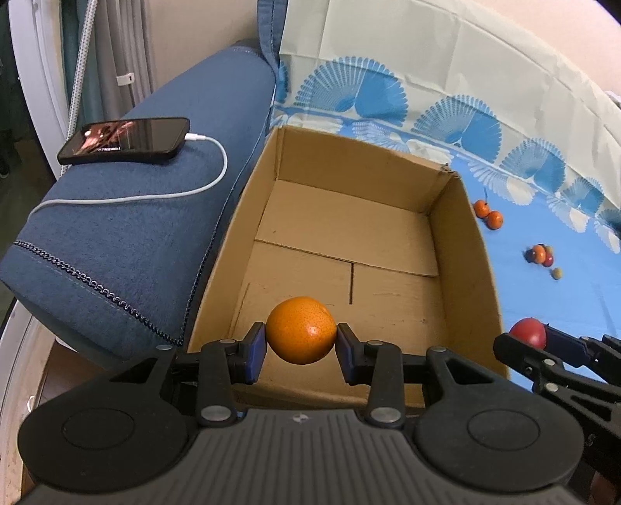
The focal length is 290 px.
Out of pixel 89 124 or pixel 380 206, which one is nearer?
pixel 89 124

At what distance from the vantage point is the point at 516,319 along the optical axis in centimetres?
39.0

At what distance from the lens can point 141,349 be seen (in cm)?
20.5

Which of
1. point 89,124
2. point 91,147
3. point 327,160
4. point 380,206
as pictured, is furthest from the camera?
point 380,206

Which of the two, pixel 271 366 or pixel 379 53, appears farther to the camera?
pixel 379 53

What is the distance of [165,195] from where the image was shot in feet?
0.775

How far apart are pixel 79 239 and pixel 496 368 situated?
397 millimetres

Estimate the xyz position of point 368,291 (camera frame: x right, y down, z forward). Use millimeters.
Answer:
(83, 40, 362)

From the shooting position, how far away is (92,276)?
0.185m

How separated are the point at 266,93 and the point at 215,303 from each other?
46.7 cm

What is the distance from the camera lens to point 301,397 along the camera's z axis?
187 mm

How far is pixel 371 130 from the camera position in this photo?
0.642 metres

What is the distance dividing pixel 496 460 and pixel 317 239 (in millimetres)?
367

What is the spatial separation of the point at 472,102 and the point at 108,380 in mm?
811

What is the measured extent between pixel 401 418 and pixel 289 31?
2.354 ft

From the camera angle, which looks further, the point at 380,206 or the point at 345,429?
the point at 380,206

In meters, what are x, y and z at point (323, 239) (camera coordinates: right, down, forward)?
(0.027, -0.027, 0.399)

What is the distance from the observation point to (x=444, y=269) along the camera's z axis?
376 mm

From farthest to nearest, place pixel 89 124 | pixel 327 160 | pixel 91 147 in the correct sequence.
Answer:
pixel 327 160 → pixel 89 124 → pixel 91 147

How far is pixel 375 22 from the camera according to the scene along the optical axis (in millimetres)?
471

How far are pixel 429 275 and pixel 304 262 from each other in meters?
0.179

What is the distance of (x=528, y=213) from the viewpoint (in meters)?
0.572

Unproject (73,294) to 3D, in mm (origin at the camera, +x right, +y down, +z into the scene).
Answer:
(-178, 27, 170)
